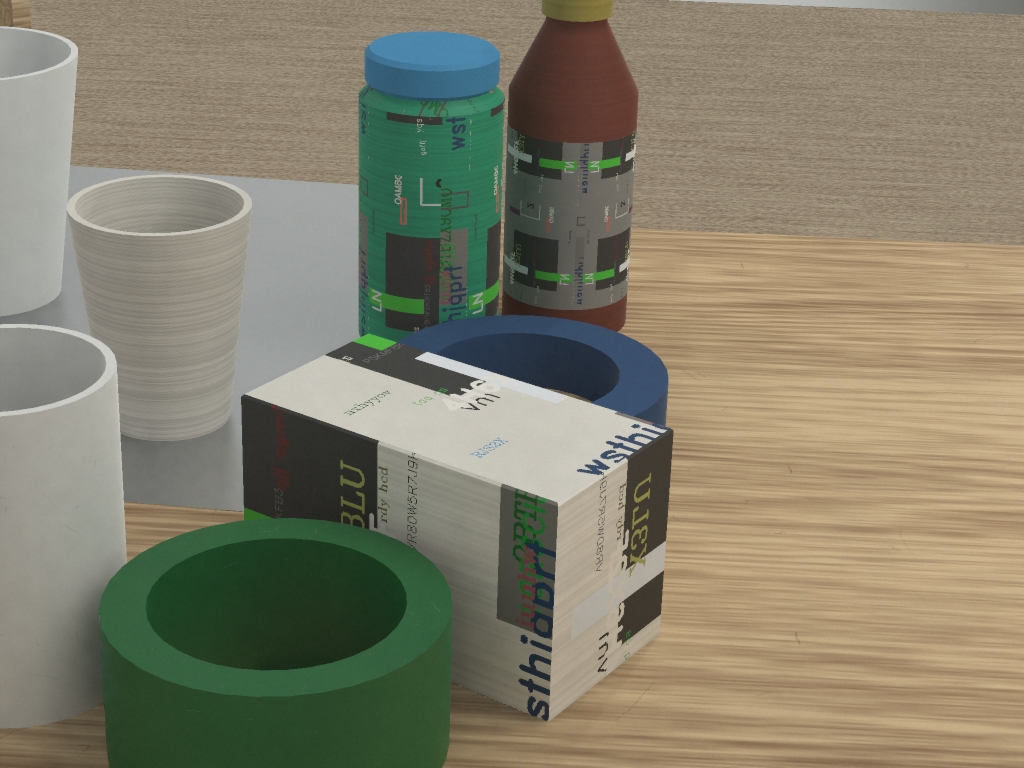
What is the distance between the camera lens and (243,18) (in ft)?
16.482

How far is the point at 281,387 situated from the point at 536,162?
0.796 feet

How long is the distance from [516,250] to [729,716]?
0.313 metres

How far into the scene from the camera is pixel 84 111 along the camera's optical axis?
431.0 cm

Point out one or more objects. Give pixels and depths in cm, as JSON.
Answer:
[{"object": "cup", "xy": [165, 295], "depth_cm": 78.3}]

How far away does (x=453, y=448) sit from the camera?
0.645 m

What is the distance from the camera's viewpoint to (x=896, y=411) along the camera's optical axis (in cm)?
86.2

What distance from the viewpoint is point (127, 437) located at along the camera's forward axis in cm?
81.8

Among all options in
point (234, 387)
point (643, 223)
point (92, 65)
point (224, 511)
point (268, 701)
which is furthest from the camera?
point (92, 65)

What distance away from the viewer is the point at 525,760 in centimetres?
62.7

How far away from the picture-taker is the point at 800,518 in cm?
77.4

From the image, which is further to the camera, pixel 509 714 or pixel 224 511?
pixel 224 511

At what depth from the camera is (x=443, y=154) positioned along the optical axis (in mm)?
844

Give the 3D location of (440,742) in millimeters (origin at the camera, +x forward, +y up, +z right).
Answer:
(616, -105, -21)

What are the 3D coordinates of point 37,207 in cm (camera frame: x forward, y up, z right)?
(90.9, 7.6, -20.6)

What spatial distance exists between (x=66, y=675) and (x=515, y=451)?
0.152m

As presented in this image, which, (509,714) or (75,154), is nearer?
(509,714)

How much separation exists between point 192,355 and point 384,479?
0.174 meters
